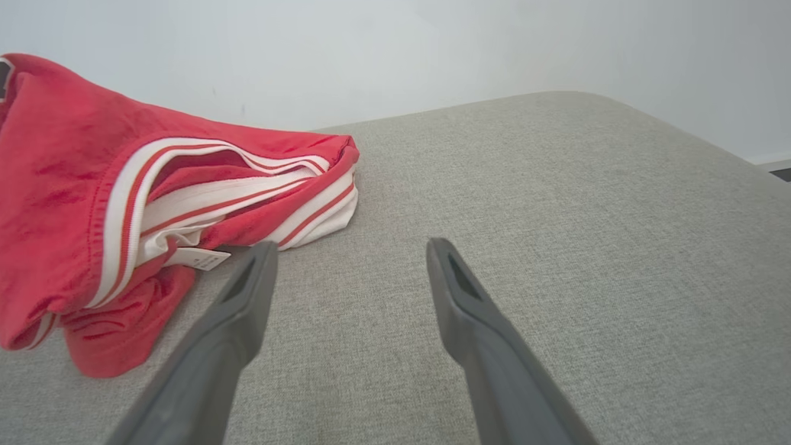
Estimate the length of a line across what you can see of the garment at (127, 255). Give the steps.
Physical span ≈ 15.9 cm
Edges: (97, 376), (165, 109)
Span in pixels = √((165 − 97)² + (376 − 109)²) = 276 px
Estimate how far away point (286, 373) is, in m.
0.185
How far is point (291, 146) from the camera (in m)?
0.293
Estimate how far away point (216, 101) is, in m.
0.603
